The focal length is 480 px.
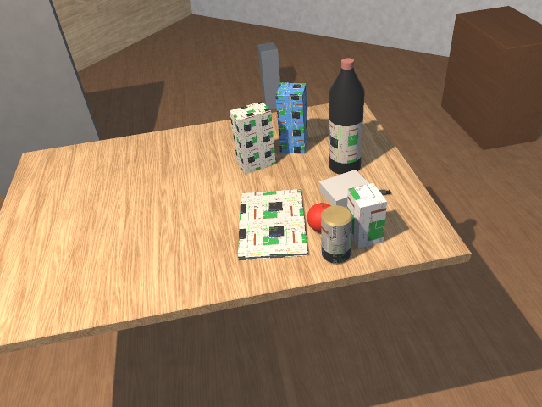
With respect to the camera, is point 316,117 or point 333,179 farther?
point 316,117

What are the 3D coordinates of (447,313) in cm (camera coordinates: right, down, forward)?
(74.3, 46.2, 203.5)

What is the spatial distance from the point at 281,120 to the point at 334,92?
0.21 metres

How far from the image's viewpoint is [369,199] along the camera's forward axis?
3.450 ft

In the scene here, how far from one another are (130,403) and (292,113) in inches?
50.03

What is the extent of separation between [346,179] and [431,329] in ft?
3.39

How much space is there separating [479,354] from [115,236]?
146.2 centimetres

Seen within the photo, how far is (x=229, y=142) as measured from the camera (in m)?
1.51

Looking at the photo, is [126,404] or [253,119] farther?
[126,404]

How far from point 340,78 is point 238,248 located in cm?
47.9

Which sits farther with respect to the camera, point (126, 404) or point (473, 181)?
point (473, 181)

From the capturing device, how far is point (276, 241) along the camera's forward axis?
3.744 feet

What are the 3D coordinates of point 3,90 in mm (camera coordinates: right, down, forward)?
(-1120, -474, 2027)

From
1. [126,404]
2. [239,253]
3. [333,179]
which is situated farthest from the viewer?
[126,404]

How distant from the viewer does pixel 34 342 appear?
100.1 cm

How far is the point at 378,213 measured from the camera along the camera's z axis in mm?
1059

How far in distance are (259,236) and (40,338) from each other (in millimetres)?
516

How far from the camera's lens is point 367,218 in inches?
41.71

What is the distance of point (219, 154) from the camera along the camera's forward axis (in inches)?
57.33

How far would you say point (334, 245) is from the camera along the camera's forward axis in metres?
1.04

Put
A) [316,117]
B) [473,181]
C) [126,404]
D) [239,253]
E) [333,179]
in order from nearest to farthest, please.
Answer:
[239,253] < [333,179] < [316,117] < [126,404] < [473,181]

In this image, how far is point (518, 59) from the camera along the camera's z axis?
100.23 inches

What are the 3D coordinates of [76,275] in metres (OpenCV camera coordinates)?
(-0.451, 0.166, 1.121)
